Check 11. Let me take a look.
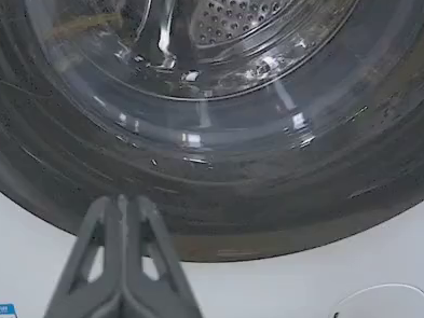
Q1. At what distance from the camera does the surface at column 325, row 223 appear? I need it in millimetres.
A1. It's 472 millimetres away.

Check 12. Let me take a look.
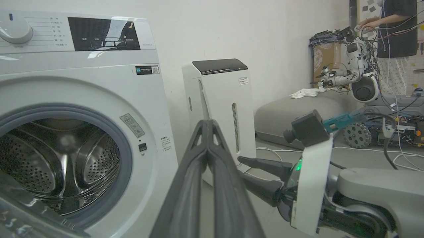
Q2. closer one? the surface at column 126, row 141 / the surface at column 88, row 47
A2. Should be the surface at column 88, row 47.

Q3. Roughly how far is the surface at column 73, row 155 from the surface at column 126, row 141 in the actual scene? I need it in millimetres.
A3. Around 414 millimetres, point to point.

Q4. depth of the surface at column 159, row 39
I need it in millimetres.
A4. Maybe 955 millimetres.

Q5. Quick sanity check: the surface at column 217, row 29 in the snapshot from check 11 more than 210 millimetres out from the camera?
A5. yes

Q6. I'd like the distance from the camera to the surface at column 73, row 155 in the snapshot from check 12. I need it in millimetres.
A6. 669 millimetres from the camera.

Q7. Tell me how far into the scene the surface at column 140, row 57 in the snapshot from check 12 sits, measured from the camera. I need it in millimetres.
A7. Somewhere near 451 millimetres.

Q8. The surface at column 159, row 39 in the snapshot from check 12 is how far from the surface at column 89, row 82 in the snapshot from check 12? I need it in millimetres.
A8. 691 millimetres

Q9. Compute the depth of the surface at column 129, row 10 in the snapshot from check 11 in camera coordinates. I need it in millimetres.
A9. Somewhere near 425 millimetres.

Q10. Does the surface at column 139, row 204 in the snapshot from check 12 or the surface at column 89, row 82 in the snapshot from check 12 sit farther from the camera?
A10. It would be the surface at column 139, row 204 in the snapshot from check 12.

